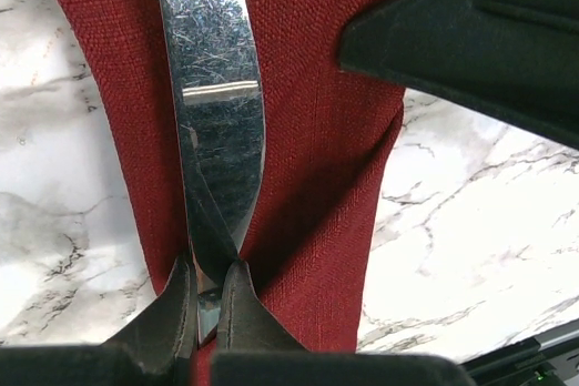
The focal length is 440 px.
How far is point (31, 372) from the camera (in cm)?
3.2
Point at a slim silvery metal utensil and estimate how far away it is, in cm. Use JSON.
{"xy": [217, 99], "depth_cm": 10.8}
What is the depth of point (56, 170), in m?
0.131
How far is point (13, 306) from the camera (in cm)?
15.6
